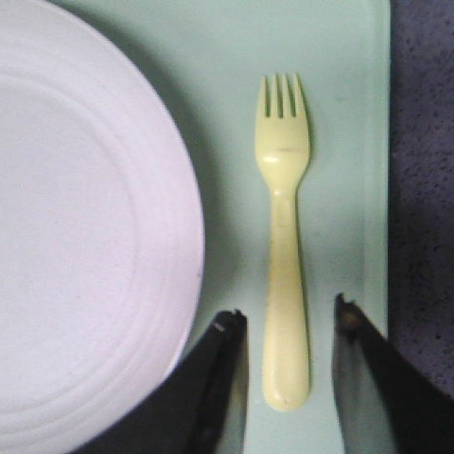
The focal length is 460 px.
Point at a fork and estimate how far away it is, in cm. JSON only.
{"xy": [281, 122], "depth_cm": 21.8}
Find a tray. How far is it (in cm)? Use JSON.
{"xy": [203, 52], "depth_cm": 22.5}
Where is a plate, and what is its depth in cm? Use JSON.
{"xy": [92, 219], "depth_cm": 22.3}
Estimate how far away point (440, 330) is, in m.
0.217
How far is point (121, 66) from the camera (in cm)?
19.7
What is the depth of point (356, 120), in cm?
22.1
